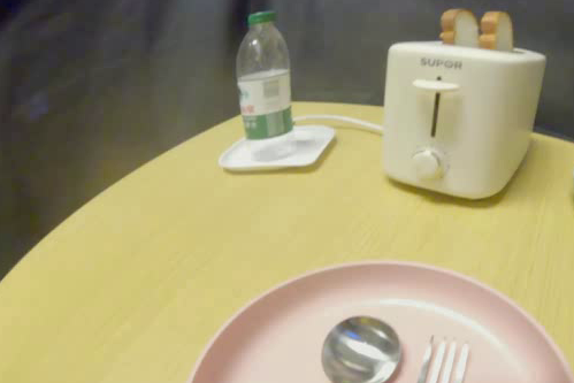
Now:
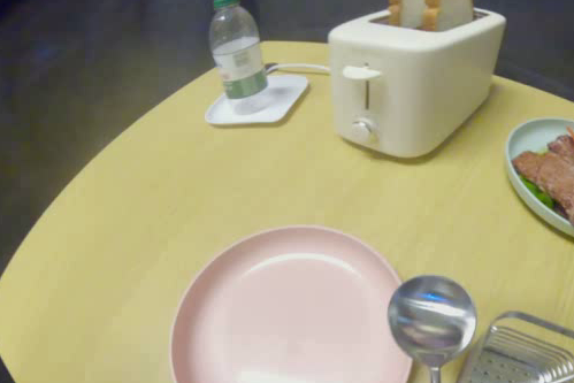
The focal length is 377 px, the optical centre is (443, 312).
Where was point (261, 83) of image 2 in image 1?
[287, 124]
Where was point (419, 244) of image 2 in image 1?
[519, 286]
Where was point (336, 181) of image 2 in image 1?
[394, 223]
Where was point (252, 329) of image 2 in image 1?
out of view
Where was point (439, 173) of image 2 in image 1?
[512, 215]
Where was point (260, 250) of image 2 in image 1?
[315, 292]
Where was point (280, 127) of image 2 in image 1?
[311, 172]
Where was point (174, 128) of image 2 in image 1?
[181, 177]
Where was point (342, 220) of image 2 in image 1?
[414, 263]
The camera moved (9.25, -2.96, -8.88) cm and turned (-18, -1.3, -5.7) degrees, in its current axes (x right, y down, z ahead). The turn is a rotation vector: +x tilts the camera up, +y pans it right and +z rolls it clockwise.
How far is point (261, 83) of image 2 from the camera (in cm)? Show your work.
In image 1: (287, 124)
Lens distortion: too large to triangulate
Depth ~ 37.1 cm
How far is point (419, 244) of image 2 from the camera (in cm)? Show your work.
In image 1: (519, 286)
Lens distortion: too large to triangulate
Depth ~ 35.2 cm
